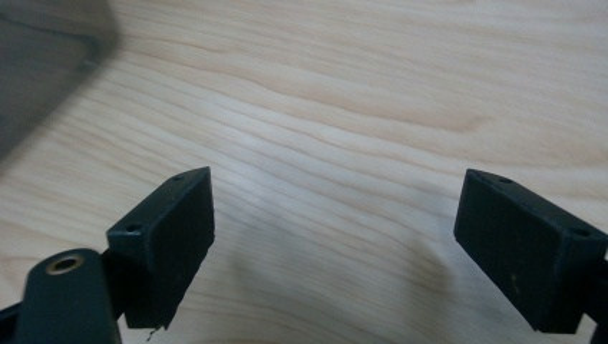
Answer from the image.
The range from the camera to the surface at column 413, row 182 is 123 mm.
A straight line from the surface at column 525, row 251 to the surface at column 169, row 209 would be 79 mm long.
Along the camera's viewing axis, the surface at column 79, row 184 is 127 mm out.
